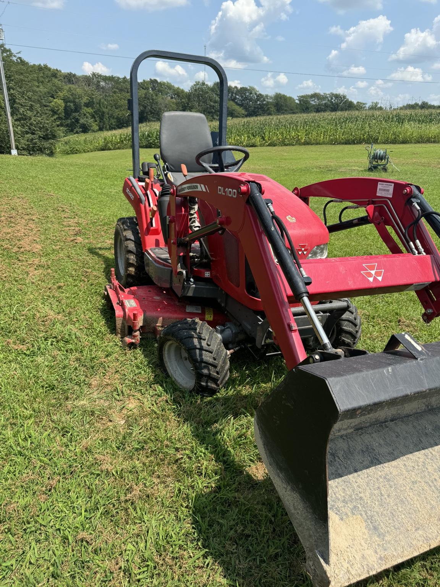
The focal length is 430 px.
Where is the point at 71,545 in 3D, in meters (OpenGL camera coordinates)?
(-0.66, -1.13, -1.95)

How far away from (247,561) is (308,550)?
0.39 m

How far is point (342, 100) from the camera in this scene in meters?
55.0

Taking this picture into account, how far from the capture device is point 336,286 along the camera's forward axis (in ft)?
7.55

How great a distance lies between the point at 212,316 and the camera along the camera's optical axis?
3486 millimetres

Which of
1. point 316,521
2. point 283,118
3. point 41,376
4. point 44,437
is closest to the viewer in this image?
point 316,521

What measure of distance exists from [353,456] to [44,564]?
1432 mm

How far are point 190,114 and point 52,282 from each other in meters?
2.43

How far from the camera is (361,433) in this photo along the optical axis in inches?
80.0

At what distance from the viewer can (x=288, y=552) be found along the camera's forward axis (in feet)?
6.46

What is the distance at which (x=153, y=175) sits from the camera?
453cm

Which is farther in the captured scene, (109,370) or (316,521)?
(109,370)

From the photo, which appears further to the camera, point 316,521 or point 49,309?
point 49,309

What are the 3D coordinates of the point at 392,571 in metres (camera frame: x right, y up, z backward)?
(0.76, -1.22, -1.90)

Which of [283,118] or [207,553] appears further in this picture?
[283,118]

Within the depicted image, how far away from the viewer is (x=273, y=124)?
2955 cm

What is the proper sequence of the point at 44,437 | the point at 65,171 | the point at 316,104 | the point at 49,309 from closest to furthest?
the point at 44,437 < the point at 49,309 < the point at 65,171 < the point at 316,104

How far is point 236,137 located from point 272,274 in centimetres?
2734

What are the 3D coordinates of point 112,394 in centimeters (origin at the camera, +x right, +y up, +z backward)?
(-74, -70, -299)

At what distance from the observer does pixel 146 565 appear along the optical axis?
188 cm

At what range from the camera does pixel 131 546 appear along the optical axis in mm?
1941

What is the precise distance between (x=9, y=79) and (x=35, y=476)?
40.7m

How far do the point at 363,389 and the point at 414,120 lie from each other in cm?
3167
